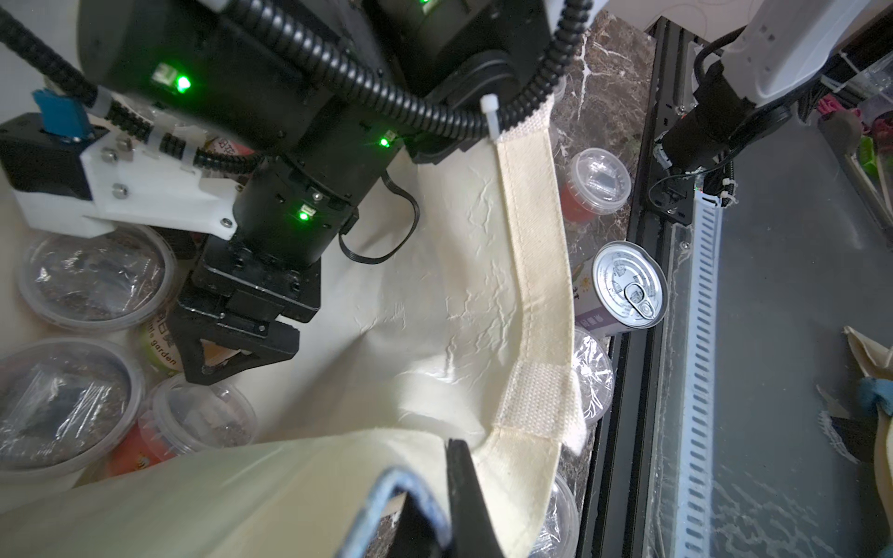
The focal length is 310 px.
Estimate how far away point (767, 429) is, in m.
0.347
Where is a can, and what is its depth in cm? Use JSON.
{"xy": [618, 282], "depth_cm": 27.2}
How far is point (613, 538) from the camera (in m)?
0.282
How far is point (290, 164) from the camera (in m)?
0.138
